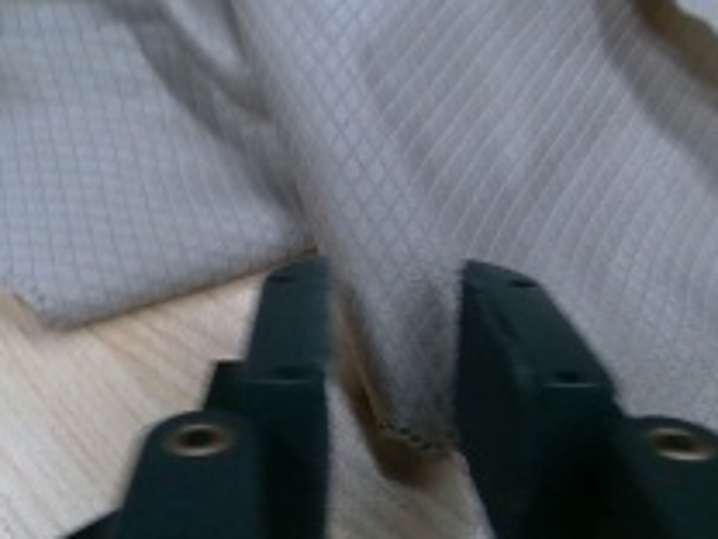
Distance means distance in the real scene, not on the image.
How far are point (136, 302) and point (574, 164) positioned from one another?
7.2 centimetres

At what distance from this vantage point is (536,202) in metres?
0.113

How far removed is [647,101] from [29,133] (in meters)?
0.104

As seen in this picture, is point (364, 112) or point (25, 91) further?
point (25, 91)

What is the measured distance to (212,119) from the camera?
0.122 metres

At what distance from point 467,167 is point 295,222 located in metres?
0.026

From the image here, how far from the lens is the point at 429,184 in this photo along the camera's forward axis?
0.344 feet

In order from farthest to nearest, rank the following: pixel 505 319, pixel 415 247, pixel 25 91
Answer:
1. pixel 25 91
2. pixel 415 247
3. pixel 505 319

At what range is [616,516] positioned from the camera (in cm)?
6.7

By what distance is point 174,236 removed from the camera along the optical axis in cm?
10.9

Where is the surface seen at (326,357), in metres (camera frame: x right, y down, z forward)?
(-0.003, 0.009, 0.075)

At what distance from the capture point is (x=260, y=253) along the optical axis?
108 mm

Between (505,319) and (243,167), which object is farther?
(243,167)

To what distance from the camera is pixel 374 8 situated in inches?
4.39

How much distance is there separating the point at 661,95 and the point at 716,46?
0.040 feet

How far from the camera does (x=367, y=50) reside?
4.26 inches

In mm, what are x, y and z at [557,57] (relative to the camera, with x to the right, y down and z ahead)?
(33, -35, 127)

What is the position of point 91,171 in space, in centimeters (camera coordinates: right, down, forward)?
(-4.2, -1.5, 11.7)

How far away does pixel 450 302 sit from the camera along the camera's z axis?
0.100m

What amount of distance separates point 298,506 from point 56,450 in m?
0.056

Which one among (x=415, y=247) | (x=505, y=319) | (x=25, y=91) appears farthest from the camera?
(x=25, y=91)

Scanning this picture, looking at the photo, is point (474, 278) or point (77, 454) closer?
point (474, 278)
